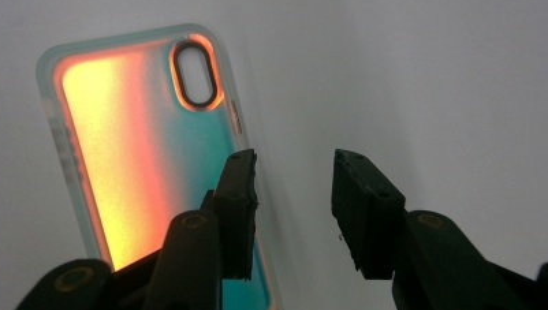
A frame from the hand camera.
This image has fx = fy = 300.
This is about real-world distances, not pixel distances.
Euclidean distance pixel column 463, row 165 to pixel column 163, row 14 - 18 centimeters
distance pixel column 78, row 295 to pixel column 304, row 210 - 11 centimeters
closer to camera (pixel column 78, row 295 vs pixel column 463, row 165) - pixel column 78, row 295
pixel column 304, row 210 z-depth - 15 centimeters
larger camera distance pixel column 309, row 175 or pixel column 435, row 249 - pixel column 309, row 175
pixel column 164, row 142 depth from viewpoint - 13 centimeters
pixel column 164, row 142 / pixel column 435, row 249 distance - 11 centimeters
